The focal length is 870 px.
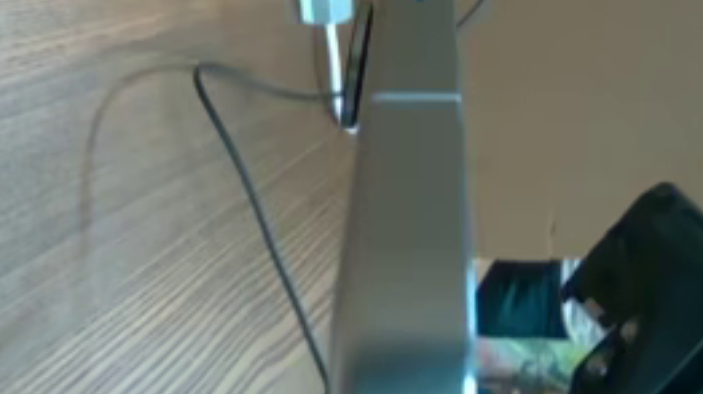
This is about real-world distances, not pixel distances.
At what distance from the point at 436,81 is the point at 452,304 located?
0.03m

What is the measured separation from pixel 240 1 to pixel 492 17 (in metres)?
0.52

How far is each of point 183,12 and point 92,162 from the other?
11.3 cm

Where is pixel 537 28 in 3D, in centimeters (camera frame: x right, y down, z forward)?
(21.8, -19.7, 99.1)

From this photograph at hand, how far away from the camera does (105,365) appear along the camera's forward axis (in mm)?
448

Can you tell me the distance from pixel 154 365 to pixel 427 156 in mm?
428

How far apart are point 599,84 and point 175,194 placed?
635 millimetres

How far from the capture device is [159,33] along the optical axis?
474 mm

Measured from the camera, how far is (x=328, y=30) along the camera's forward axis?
2.204ft

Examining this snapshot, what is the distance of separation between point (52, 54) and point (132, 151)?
0.08 metres

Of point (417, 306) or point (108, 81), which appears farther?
point (108, 81)

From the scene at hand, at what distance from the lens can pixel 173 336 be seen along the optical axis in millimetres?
503

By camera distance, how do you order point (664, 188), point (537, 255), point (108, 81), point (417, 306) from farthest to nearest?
1. point (537, 255)
2. point (108, 81)
3. point (664, 188)
4. point (417, 306)

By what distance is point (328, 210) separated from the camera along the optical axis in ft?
2.29

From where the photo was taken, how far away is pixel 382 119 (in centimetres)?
8.7

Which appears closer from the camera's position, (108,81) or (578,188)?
(108,81)

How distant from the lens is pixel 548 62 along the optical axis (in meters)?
1.00

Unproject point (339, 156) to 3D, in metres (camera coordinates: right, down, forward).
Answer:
(-0.009, -0.034, 0.712)

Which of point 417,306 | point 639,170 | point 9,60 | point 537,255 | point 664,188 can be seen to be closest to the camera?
point 417,306

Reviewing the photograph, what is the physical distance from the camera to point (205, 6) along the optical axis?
516mm

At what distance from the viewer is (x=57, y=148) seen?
406mm

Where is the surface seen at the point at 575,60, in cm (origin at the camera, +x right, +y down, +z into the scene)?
(26.1, -15.9, 98.7)
